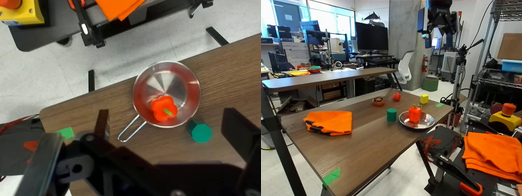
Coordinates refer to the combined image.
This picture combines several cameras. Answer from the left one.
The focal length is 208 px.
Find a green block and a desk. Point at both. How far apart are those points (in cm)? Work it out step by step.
Green block: pixel (201, 133), depth ≈ 41.5 cm
Desk: pixel (245, 73), depth ≈ 44.0 cm
Difference in the image plane ≈ 15.8 cm
Depth difference = 44.0 - 41.5 = 2.5 cm
Straight-line distance = sqrt(difference in the image plane^2 + depth difference^2) = sqrt(15.8^2 + 2.5^2) = 16.0 cm
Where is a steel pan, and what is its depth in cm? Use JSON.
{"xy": [175, 86], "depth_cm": 44.8}
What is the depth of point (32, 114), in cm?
122.4
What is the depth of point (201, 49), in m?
1.145
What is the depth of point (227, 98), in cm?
45.0
